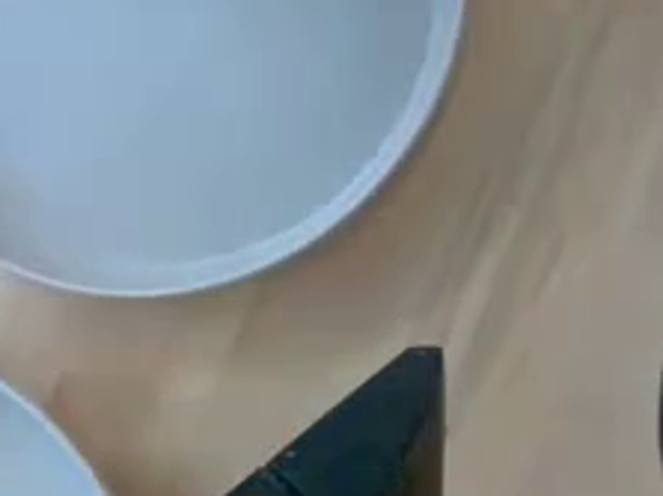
The distance between the camera and point [117, 452] comes out to 296 mm.
The camera is separated from point [176, 417] by 293 mm.
The camera sees point [292, 221] at a depth of 292 mm.
Point [57, 402] has a depth from the camera of 304 mm.
Point [138, 446] appears at a camera distance of 295 mm.
The photo places point [132, 363] at a depth of 300 mm.
